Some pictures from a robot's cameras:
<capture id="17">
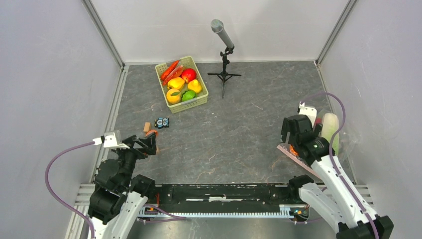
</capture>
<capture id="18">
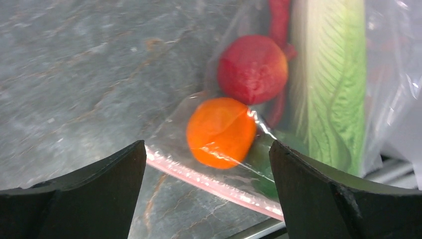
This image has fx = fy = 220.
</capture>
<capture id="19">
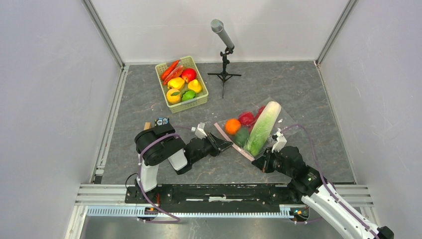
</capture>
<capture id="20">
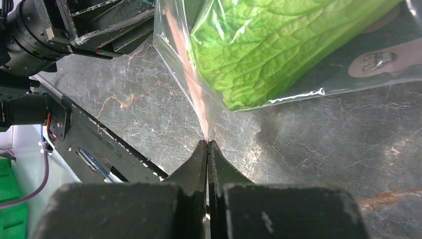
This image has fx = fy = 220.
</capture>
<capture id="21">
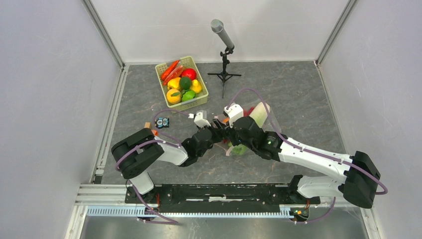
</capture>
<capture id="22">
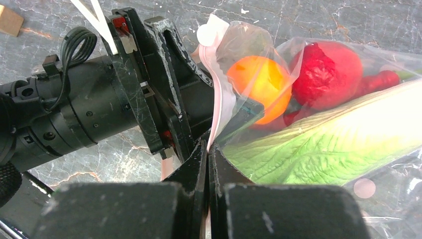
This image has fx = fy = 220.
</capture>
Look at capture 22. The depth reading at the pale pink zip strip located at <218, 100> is 0.150 metres.
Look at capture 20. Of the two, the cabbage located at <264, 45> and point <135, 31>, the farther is point <135, 31>.
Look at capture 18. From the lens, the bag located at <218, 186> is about 0.229 metres away.
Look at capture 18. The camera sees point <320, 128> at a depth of 0.229 metres.
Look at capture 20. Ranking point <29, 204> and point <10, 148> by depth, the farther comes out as point <10, 148>.
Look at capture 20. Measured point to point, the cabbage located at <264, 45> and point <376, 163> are 0.099 metres apart.
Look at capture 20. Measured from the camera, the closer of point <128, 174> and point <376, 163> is point <376, 163>.
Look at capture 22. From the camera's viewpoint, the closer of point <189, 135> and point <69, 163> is point <189, 135>.
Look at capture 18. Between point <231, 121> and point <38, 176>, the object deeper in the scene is point <38, 176>.
